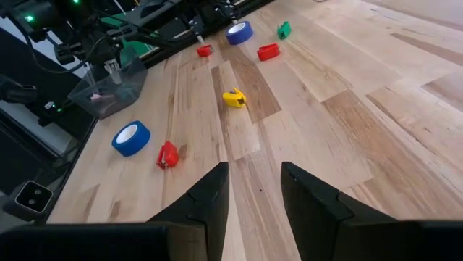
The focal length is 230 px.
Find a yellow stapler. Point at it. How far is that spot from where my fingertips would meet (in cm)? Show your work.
Where the fingertips would meet: at (258, 170), depth ~ 10.9 cm
Yellow stapler: at (234, 97), depth ~ 35.0 cm
Ahead = object depth - fingertip depth = 35.0 - 10.9 = 24.1 cm
Right of the fingertips ~ -1.3 cm
Down from the fingertips ~ -6.8 cm
Distance = sqrt(ahead**2 + right**2 + down**2) = sqrt(24.1**2 + (-1.3)**2 + (-6.8)**2) = 25.1 cm
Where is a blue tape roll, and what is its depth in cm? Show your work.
Location: (131, 138)
Opposite edges: (118, 152), (144, 126)
Size in the image = sqrt((144 - 118)**2 + (152 - 126)**2) = 37 px
True size ~ 5.9 cm
Distance from the camera = focal length * true size / size in the image = 230 * 5.9 / 37 = 36.7 cm
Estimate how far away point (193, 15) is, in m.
0.749
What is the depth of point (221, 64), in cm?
49.6
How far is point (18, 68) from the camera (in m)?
2.200
